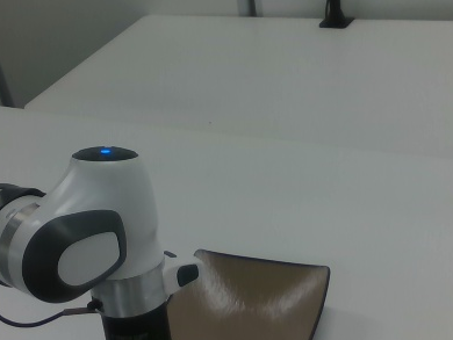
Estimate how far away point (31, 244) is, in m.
0.653
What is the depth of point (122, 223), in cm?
71.5
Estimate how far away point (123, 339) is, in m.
0.772
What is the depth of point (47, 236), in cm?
65.5
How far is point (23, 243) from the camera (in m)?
0.656
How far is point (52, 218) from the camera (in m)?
0.666
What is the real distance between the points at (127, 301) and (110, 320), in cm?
4.5
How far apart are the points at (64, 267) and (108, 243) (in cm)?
5.1
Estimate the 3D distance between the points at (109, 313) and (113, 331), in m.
0.029
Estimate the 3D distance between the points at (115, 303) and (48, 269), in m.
0.119
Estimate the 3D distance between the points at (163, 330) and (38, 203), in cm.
21.2
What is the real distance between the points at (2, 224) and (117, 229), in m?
0.112
